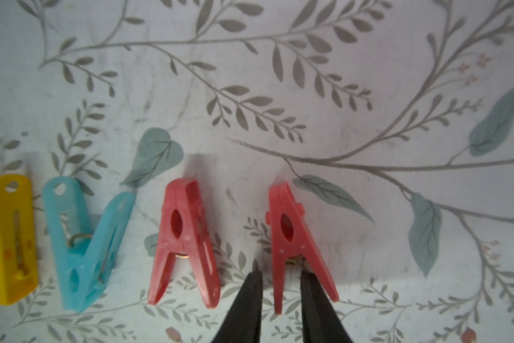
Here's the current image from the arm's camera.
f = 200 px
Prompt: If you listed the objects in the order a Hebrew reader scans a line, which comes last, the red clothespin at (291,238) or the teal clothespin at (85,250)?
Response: the teal clothespin

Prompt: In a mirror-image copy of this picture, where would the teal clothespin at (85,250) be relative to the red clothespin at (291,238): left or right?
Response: right

